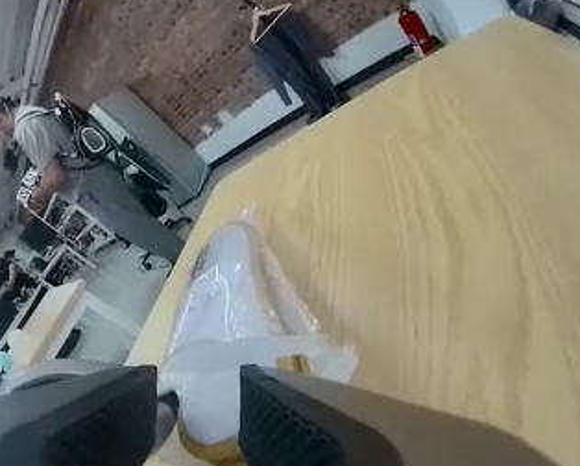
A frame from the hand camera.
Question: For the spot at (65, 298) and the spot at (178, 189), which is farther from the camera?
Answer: the spot at (178, 189)

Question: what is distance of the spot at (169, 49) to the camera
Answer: 7.4 ft

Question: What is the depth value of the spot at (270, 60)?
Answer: 6.6 ft

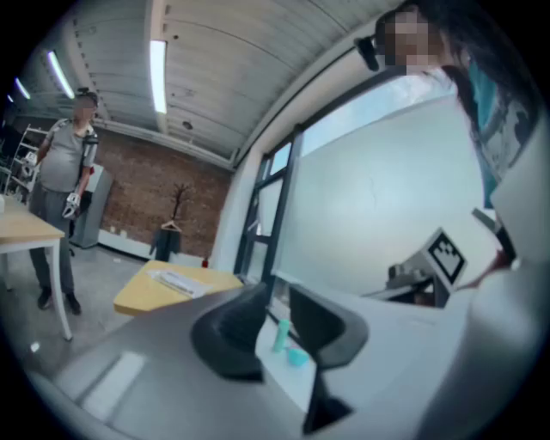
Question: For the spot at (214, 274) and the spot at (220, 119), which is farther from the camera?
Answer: the spot at (220, 119)

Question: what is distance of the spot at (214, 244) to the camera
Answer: 9.0 ft

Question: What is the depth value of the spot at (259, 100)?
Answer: 4.8 ft

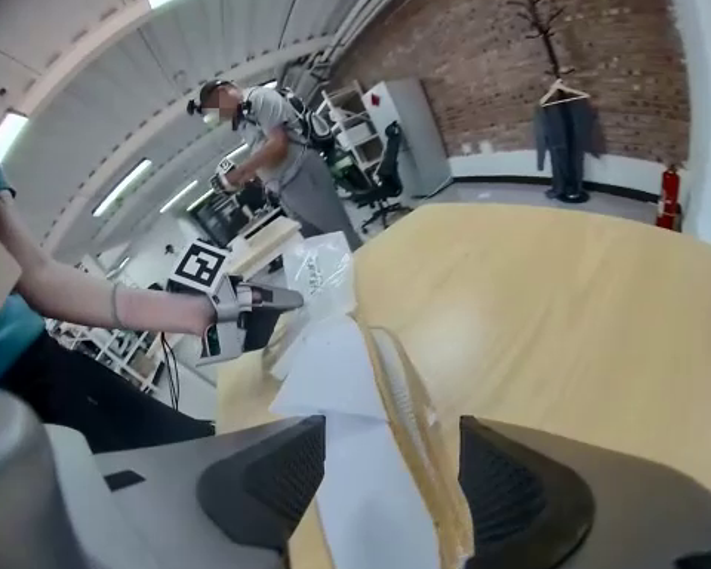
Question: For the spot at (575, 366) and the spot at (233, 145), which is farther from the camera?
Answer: the spot at (233, 145)

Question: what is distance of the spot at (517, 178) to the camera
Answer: 6.7 ft

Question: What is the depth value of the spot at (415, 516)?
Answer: 0.3 ft

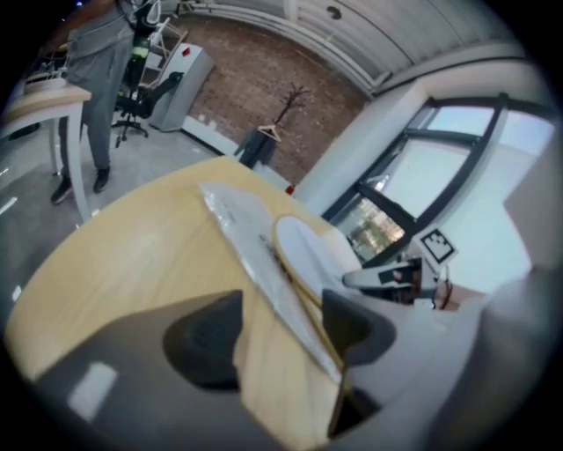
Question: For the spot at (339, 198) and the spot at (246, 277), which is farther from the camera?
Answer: the spot at (339, 198)

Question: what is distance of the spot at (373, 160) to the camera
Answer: 3.9 ft

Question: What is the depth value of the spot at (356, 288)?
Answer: 0.6 ft

